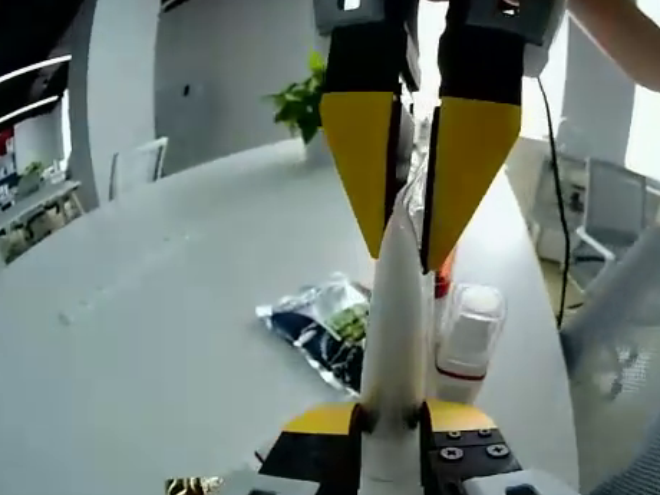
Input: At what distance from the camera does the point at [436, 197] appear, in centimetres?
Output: The camera is 7.0 cm from the point at [436, 197].
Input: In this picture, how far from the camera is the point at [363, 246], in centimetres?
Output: I'd say 44.7 cm.
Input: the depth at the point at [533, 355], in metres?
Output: It's about 0.231 m away.
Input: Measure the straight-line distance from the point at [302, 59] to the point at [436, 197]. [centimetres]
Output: I get 255.1 cm.
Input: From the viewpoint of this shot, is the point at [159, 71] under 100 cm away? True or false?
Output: false
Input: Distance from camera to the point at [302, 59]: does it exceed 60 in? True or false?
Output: true
